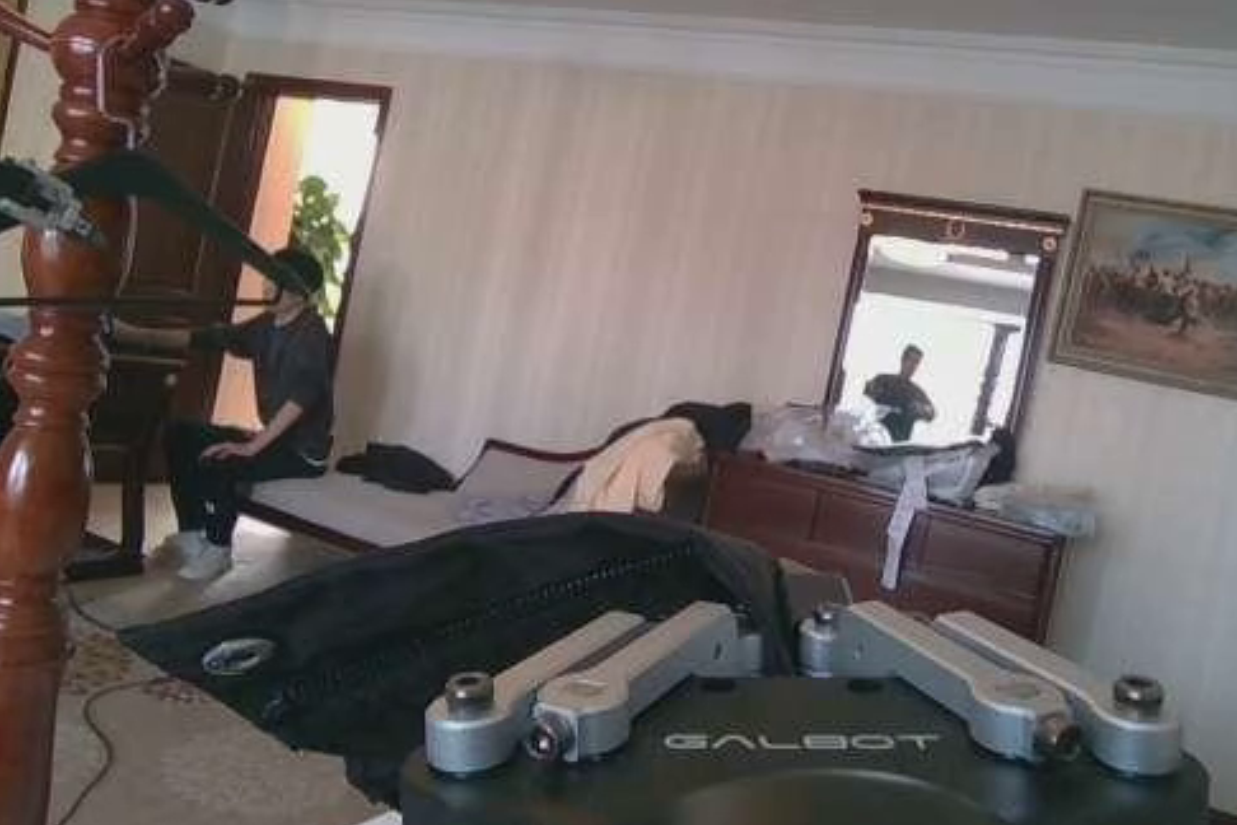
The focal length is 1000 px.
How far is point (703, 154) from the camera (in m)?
4.065
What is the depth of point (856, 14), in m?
3.668
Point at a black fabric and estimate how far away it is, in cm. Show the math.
Pixel: (393, 467)
Opposite edges: (356, 453), (455, 486)
Span in the image = √((455 − 356)² + (486 − 453)²) = 104 px
Real span ≈ 46.1 cm
Depth = focal length × real span ÷ span in the image = 1000 × 46.1 ÷ 104 = 443.3 cm
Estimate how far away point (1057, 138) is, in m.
3.541
